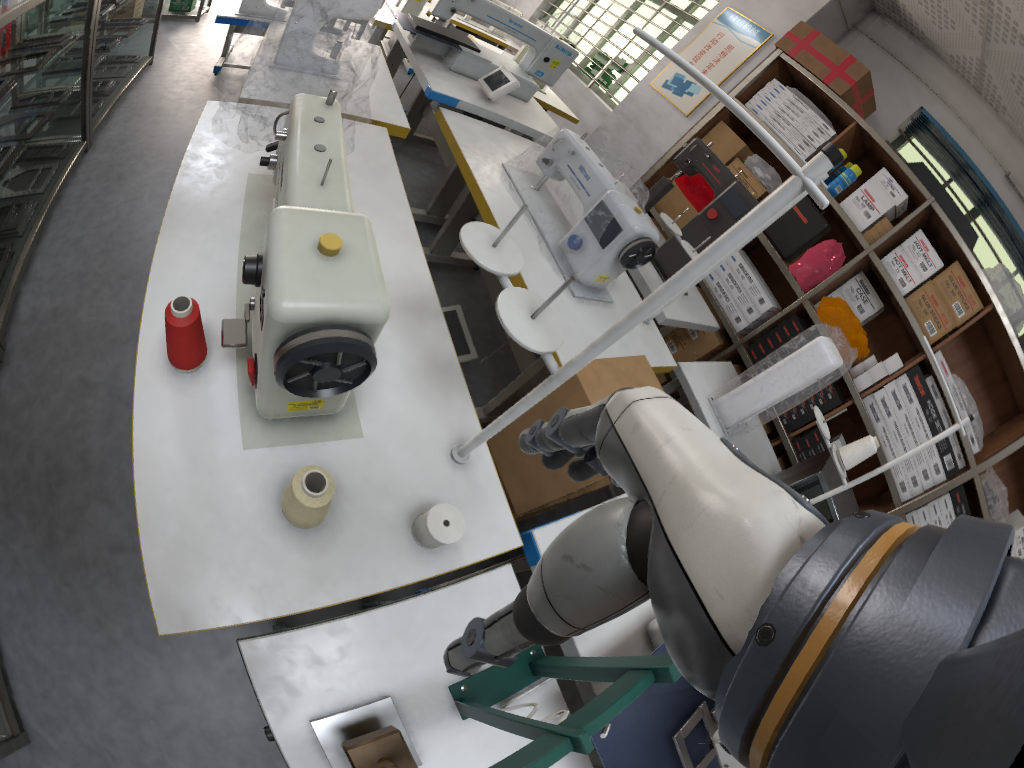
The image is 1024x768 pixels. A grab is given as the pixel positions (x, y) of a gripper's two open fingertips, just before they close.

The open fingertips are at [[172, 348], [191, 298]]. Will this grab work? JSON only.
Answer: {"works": true}

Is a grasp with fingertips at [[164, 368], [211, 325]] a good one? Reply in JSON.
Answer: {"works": false, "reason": "misses"}

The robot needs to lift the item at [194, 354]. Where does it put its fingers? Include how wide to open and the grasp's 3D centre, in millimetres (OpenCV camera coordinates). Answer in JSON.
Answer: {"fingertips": [[159, 329], [208, 319]], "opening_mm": 70, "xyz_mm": [-414, -75, 396]}

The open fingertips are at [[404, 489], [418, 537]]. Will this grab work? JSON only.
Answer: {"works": false, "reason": "finger_hits_object"}

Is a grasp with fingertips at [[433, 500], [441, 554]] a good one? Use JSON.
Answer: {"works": true}

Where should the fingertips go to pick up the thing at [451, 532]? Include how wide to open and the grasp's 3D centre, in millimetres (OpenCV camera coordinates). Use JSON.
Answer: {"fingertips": [[425, 503], [449, 552]], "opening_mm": 76, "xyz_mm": [-104, 199, 535]}

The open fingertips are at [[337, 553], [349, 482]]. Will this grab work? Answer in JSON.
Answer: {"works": false, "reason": "misses"}

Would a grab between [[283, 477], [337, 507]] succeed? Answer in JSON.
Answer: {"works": true}

